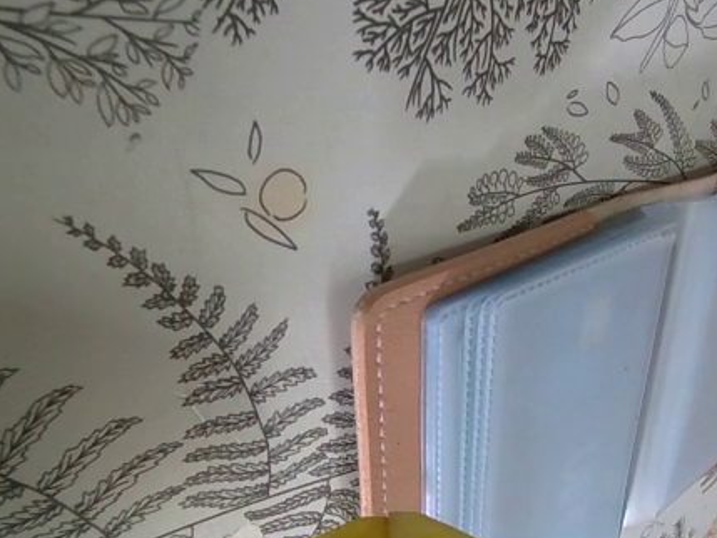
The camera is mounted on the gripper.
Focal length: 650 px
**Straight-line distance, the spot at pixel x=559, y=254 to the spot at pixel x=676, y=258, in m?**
0.038 m.

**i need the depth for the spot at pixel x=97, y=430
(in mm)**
85 mm.

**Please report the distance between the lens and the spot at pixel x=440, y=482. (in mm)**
114 mm.

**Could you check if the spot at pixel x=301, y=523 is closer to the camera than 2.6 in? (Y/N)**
N.

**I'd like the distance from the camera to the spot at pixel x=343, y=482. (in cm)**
11.6 cm.

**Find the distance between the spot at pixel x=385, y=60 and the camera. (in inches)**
3.7 in.

